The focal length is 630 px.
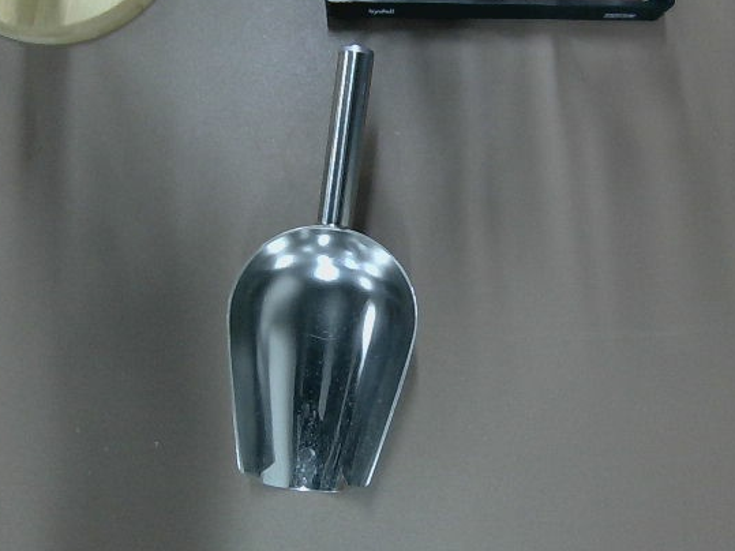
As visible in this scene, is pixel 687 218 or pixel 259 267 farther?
pixel 687 218

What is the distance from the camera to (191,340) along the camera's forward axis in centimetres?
36.3

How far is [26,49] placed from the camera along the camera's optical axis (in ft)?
1.24

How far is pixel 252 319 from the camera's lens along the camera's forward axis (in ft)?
1.08

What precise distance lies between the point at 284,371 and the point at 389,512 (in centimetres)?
10.2

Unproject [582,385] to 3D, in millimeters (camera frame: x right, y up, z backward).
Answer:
(126, -64, -365)

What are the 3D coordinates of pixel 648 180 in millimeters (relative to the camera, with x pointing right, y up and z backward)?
(172, 58, -379)

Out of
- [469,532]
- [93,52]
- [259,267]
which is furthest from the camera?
[93,52]

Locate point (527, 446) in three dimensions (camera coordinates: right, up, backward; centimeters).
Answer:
(9.2, -9.9, -36.0)

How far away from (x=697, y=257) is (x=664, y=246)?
21mm

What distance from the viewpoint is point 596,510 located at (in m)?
0.36

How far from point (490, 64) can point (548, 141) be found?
0.06 metres

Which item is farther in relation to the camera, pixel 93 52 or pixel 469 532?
pixel 93 52

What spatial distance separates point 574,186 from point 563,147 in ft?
0.08

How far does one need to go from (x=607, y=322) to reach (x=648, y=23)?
0.19m

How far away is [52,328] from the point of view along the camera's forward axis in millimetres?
360

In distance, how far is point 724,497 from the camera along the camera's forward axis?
0.36 metres

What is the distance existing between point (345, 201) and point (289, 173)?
61mm

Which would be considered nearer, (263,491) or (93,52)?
(263,491)

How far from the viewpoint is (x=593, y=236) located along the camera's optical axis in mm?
374

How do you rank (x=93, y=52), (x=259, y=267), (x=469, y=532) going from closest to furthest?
1. (x=259, y=267)
2. (x=469, y=532)
3. (x=93, y=52)

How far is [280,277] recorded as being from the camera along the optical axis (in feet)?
1.06

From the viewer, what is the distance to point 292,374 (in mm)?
332
